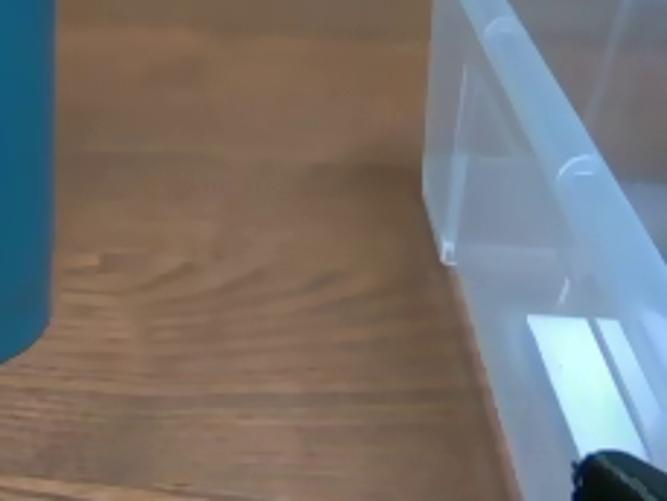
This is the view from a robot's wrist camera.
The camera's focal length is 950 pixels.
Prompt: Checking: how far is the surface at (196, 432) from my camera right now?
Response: Depth: 326 mm.

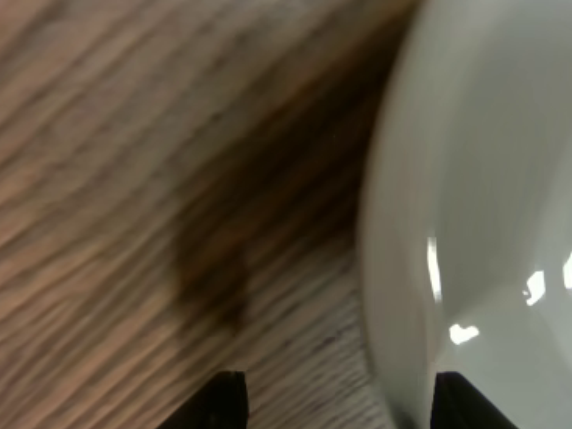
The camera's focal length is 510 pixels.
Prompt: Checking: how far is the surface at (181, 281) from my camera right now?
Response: Depth: 106 mm.

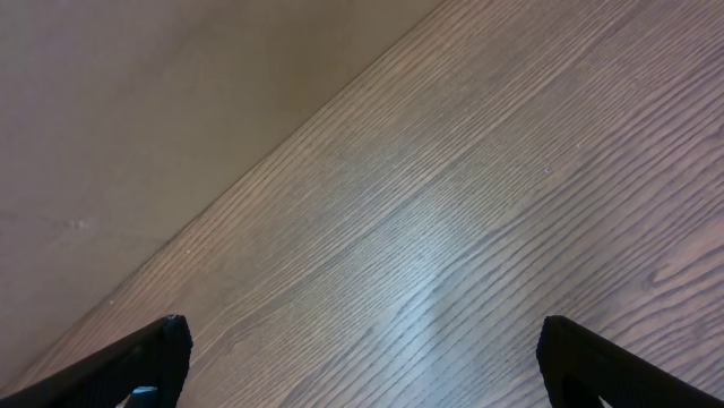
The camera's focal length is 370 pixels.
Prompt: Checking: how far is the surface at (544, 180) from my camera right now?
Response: Depth: 380 mm.

